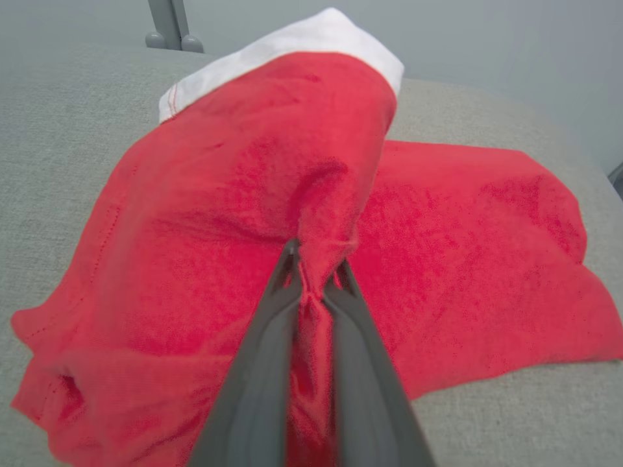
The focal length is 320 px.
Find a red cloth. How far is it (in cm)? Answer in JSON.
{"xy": [246, 176], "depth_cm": 11.5}
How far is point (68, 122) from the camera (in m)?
0.23
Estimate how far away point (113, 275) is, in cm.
12.6
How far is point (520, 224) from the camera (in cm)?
18.9
